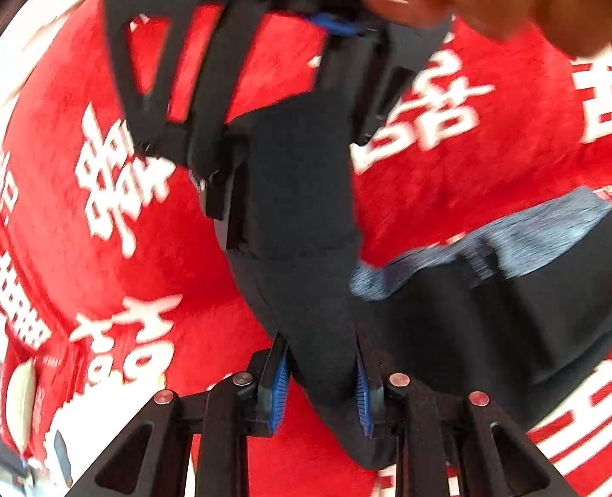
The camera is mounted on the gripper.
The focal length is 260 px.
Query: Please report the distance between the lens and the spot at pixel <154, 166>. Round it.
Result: 0.26 m.
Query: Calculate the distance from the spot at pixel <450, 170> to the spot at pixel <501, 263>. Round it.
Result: 0.13 m.
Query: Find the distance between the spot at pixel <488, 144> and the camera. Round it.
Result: 0.23 m.
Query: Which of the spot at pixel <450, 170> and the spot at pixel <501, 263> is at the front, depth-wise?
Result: The spot at pixel <501, 263>.
